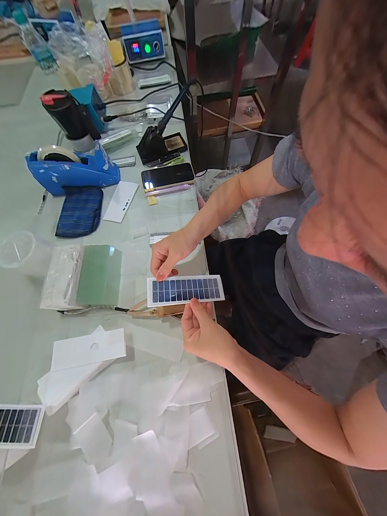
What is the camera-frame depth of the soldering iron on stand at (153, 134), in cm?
51.1
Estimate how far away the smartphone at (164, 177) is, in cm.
52.7
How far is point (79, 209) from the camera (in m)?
0.487
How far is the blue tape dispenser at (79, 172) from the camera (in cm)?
49.2
